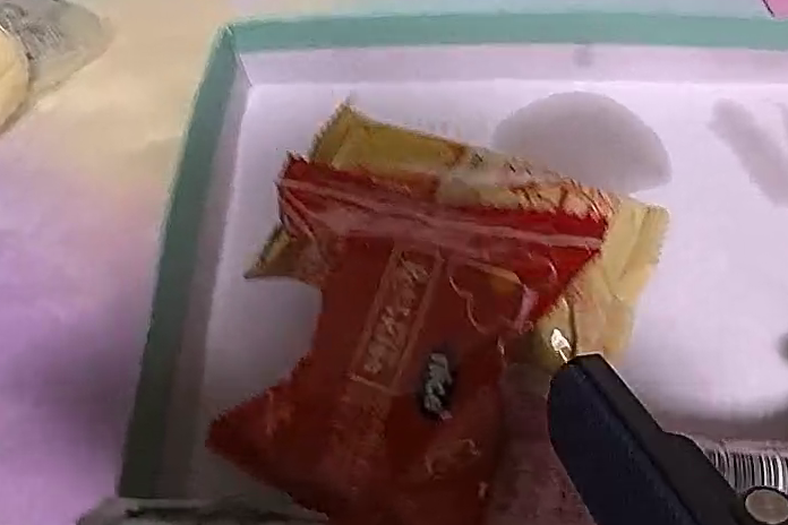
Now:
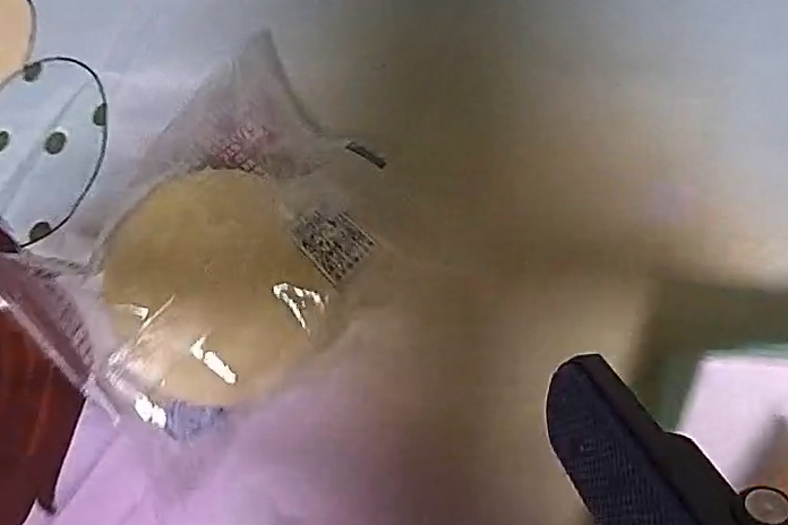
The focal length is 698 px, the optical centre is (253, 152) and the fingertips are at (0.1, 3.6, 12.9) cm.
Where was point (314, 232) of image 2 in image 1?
[19, 36]
